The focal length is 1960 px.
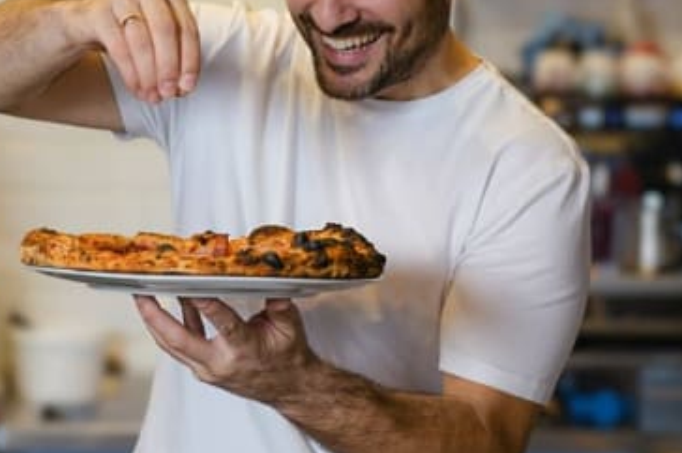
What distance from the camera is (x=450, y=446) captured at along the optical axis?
1960 mm

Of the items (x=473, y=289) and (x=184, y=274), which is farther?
(x=473, y=289)

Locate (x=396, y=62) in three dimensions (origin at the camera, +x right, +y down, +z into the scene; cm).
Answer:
(6, -17, 208)

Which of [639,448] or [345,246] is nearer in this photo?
[345,246]

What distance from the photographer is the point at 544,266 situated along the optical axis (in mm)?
2093

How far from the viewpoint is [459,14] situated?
495 centimetres

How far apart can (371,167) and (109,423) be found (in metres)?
2.19

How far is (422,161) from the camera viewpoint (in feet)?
7.06

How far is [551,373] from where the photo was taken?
2.11 metres

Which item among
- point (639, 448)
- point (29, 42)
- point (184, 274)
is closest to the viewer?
point (184, 274)

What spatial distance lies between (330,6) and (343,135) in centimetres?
19

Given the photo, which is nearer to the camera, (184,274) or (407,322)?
(184,274)

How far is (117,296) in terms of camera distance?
475 centimetres

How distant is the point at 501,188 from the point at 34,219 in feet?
9.24

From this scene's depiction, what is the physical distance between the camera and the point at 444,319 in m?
2.10

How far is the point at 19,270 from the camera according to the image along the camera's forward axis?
4757 millimetres

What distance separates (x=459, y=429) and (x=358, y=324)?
212mm

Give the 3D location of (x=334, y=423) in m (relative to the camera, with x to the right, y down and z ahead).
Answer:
(-0.01, 0.19, 1.87)

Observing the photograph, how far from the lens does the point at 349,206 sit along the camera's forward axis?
2145mm

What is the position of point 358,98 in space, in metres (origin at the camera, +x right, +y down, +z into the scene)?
(0.02, -0.14, 2.09)

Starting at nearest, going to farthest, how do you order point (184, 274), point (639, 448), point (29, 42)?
point (184, 274)
point (29, 42)
point (639, 448)

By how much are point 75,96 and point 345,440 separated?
0.59m

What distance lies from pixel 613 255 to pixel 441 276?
256 cm
